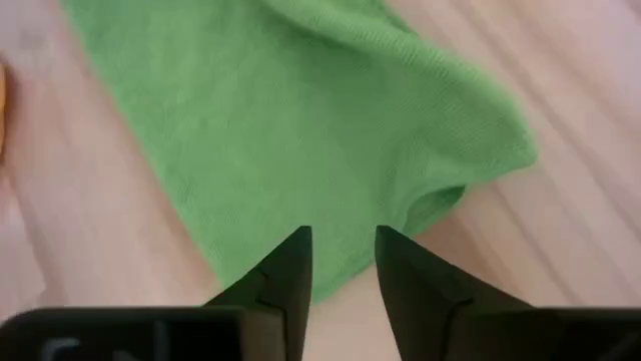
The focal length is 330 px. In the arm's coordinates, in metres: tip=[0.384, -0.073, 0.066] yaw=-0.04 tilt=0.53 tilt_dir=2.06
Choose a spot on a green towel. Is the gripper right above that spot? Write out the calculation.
Green towel: at (314, 123)
Spot straight below the gripper: (373, 227)
Offset right in the image: about -0.032 m
Offset up in the image: about 0.059 m
Image right, in the arm's axes = (cos(yaw), sin(yaw)) = (cos(-0.04), sin(-0.04)) = (0.999, -0.040)
Image up, in the arm's axes = (-sin(yaw), cos(yaw)) = (0.040, 0.999)
Move = offset right * image right + offset up * image up = -0.032 * (0.999, -0.040) + 0.059 * (0.040, 0.999) = (-0.030, 0.060) m
New position = tip + move = (0.384, -0.073) + (-0.030, 0.060) = (0.354, -0.013) m
Distance to move = sqrt((-0.030)^2 + 0.060^2) = 0.067 m
Lined up (within 0.02 m)? 0.067 >= 0.02, so no
